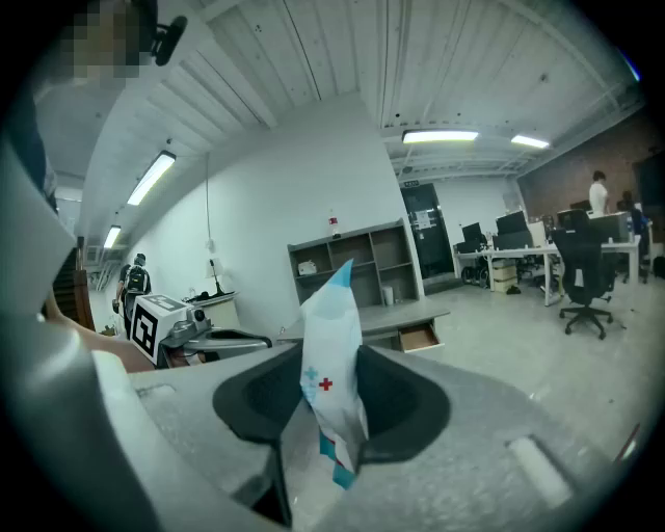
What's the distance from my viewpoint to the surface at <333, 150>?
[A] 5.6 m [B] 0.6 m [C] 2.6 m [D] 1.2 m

D

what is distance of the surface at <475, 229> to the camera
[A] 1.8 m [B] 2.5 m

B

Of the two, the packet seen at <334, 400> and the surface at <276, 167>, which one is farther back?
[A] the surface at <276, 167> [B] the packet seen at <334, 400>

A

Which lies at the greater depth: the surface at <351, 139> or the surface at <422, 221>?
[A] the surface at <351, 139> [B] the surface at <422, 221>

B

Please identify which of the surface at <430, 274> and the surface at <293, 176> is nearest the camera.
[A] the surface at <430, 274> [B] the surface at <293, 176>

B

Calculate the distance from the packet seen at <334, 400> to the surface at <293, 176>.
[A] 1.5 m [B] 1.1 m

A

